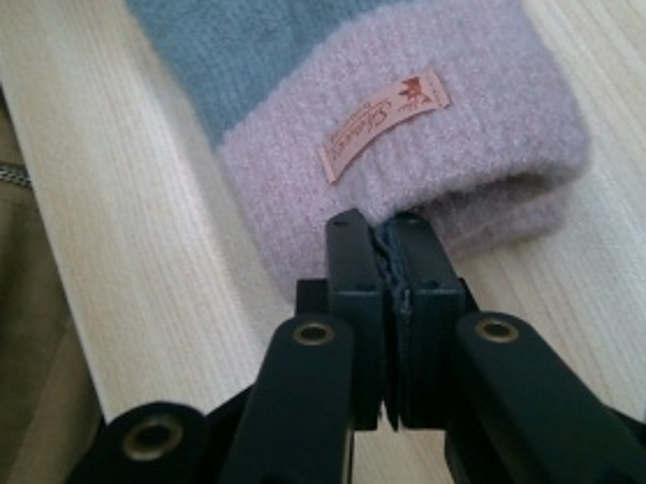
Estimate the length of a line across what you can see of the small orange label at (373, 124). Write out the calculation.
Real size: about 3.3 cm
Edges: (321, 161), (438, 81)
Size in pixels = sqrt((438 - 321)^2 + (161 - 81)^2) = 142 px
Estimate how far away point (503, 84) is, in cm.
9.8
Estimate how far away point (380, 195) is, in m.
0.10
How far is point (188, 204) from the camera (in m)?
0.16
